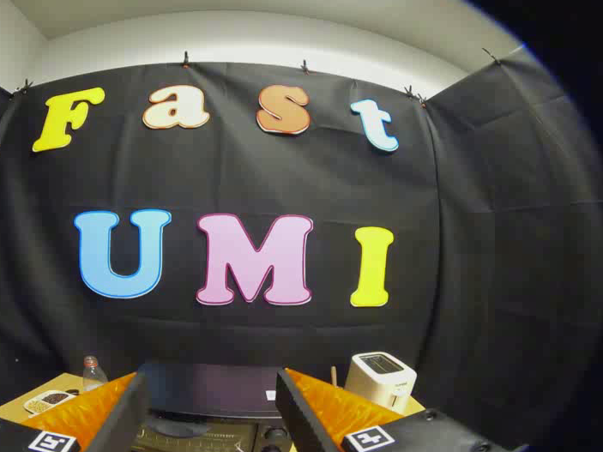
Need to know the nearer one: the white toaster at x=380, y=378 or the small bottle at x=93, y=373.

small bottle

Please compute the straight-line distance between the toaster oven at x=214, y=418 and the small bottle at x=93, y=373. Give it in centimeters.

31.3

What is the distance between the camera and pixel x=165, y=146 in centimeters?

84.6

Which is the more faraway one, pixel x=365, y=128 or the toaster oven at x=214, y=418?

pixel x=365, y=128

Depth estimate for pixel x=268, y=390, please. Give it in centimeters.

42.7

Camera distance of pixel x=192, y=360 in centimeters?

72.2

